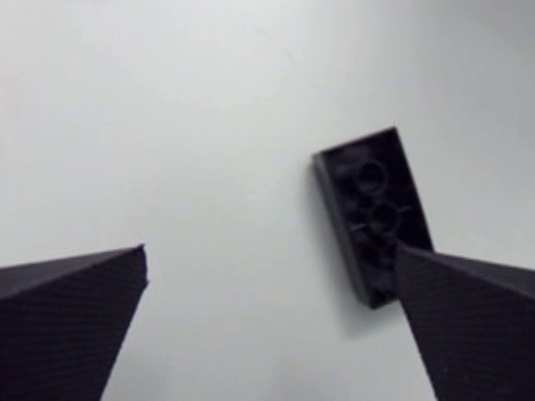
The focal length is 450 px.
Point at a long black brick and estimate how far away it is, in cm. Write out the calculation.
Position in the image: (372, 211)
Opposite edges: (335, 234), (421, 205)
Span in pixels = √((421 - 335)² + (234 - 205)²) = 91 px
Real span ≈ 3.5 cm
Depth = focal length · real span / span in pixels = 450 · 3.5 / 91 = 17.3 cm
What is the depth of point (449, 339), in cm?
8.1
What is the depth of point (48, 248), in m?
0.166
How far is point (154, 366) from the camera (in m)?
0.166
